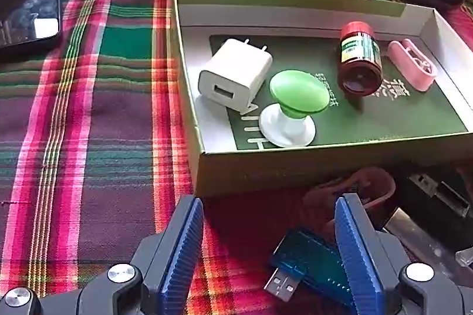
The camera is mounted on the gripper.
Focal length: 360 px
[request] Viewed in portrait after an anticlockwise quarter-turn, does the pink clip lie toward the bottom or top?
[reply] top
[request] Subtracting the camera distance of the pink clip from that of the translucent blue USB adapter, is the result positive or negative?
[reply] negative
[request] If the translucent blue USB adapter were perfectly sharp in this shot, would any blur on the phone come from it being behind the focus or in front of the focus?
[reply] behind the focus
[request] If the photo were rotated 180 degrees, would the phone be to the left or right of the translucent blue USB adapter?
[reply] right
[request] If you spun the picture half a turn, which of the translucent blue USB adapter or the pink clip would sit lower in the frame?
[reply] the pink clip
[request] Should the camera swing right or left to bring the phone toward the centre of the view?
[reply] left
